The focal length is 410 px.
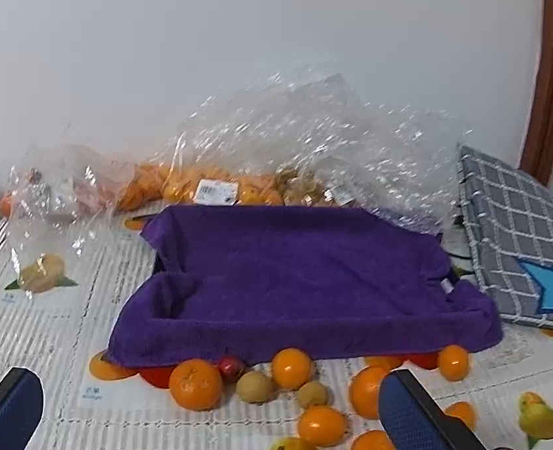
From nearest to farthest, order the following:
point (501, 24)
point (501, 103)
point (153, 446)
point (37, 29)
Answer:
point (153, 446) < point (37, 29) < point (501, 24) < point (501, 103)

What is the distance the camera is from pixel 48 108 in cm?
56.8

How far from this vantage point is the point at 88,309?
14.63 inches

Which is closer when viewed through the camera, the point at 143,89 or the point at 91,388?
the point at 91,388

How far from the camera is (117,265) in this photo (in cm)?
44.0

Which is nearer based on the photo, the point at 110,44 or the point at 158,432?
the point at 158,432

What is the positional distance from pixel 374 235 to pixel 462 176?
20.5cm

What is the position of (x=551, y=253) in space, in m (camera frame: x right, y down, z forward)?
(0.412, 0.033, 0.499)

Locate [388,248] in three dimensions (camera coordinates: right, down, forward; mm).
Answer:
(146, 29, 513)

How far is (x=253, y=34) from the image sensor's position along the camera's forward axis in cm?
57.9

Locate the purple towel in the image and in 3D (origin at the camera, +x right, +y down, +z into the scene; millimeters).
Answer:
(304,287), at (31, 67, 434)

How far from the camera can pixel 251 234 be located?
507 mm

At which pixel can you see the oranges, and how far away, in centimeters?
[195,383], 28.4 centimeters

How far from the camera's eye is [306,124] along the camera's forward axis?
59.9 centimetres

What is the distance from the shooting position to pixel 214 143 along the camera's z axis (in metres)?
0.58

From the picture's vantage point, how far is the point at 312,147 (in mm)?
593

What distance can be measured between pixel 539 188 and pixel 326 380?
53.2 cm

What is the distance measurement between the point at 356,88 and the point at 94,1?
44.0 centimetres

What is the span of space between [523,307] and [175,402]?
15.42 inches
